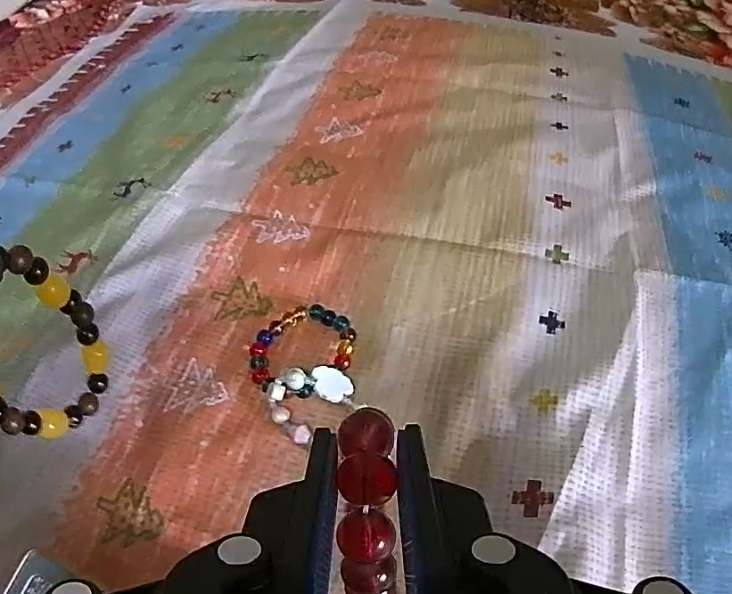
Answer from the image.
range to the spot at pixel [685, 277] - 32.9 centimetres
the spot at pixel [148, 394]/the spot at pixel [203, 282] closer to camera - the spot at pixel [148, 394]
front-most of the spot at pixel [561, 120], the spot at pixel [716, 326] - the spot at pixel [716, 326]
